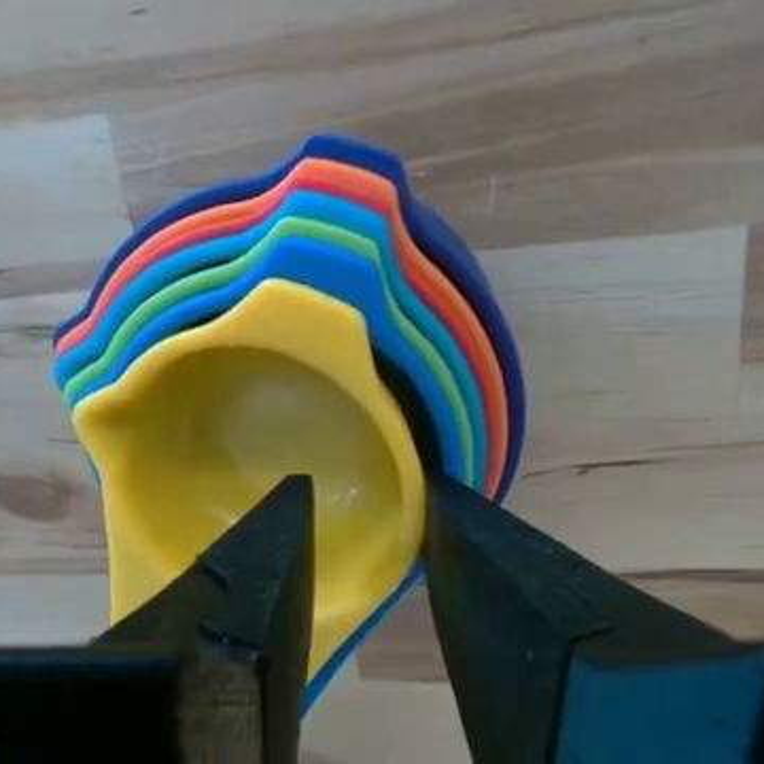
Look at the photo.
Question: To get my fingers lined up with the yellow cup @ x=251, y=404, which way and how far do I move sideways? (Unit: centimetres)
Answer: 2.1 cm to the left

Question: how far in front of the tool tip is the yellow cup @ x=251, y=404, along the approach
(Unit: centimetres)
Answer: 1.7 cm

